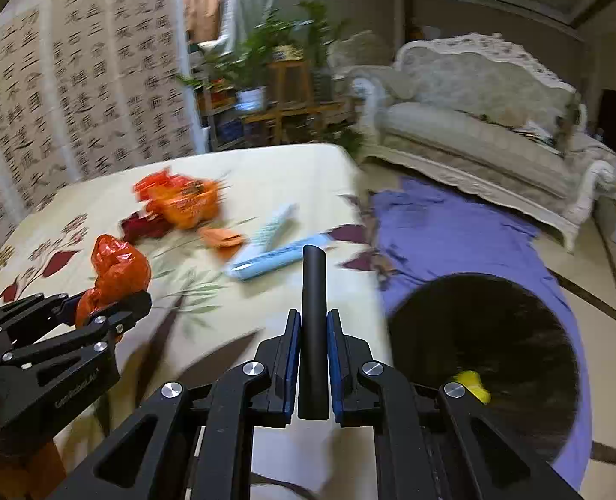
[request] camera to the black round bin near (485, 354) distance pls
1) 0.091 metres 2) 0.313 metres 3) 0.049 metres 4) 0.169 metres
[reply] 2
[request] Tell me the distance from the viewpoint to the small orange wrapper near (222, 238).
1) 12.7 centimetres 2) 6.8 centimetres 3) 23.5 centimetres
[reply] 3
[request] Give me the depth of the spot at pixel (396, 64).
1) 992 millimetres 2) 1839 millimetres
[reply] 2
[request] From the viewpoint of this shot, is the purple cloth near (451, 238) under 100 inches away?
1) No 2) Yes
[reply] 2
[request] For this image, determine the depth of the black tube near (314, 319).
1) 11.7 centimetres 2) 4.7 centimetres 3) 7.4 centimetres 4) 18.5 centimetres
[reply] 1
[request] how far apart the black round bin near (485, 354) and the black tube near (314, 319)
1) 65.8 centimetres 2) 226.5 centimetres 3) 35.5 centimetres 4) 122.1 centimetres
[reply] 3
